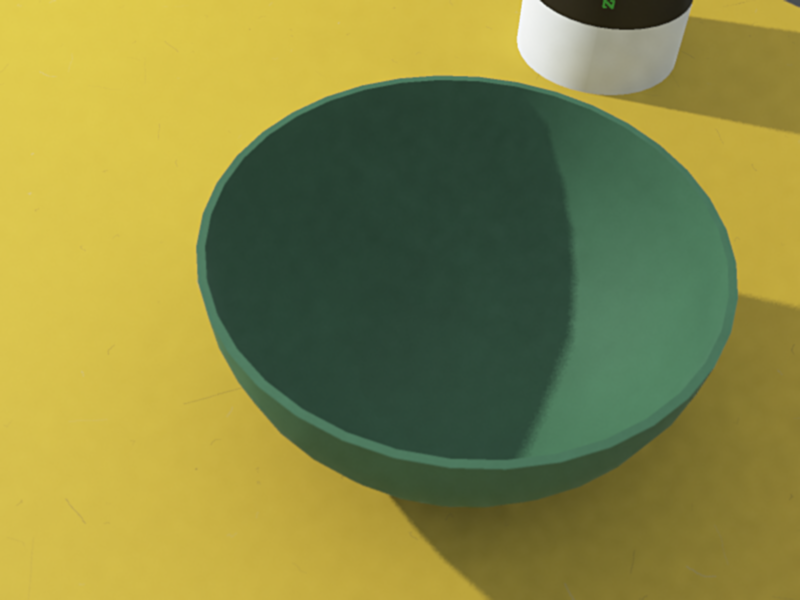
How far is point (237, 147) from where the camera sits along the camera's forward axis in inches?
19.37

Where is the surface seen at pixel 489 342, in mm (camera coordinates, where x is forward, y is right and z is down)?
(412, 37, 17)

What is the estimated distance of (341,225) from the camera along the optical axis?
417mm

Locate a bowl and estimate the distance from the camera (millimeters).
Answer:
[465,287], 428 millimeters

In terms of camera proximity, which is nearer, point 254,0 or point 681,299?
point 681,299

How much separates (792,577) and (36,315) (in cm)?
31.0

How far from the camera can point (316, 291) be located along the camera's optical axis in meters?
0.408

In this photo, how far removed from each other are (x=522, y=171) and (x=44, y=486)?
0.738 ft

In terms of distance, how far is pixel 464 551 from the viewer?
0.354m

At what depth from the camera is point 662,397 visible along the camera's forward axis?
34.8 centimetres

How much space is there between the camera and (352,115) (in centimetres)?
40.1

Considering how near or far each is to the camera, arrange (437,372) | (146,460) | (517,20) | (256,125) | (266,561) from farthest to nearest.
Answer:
(517,20), (256,125), (437,372), (146,460), (266,561)

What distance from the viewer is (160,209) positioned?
46.2cm

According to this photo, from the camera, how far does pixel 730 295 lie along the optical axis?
0.331m

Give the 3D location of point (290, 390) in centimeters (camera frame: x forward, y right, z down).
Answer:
(37.0, -4.0, 3.3)

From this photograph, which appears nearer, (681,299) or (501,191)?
(681,299)

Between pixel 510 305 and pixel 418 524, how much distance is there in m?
0.108

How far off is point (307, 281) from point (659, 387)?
0.473 ft
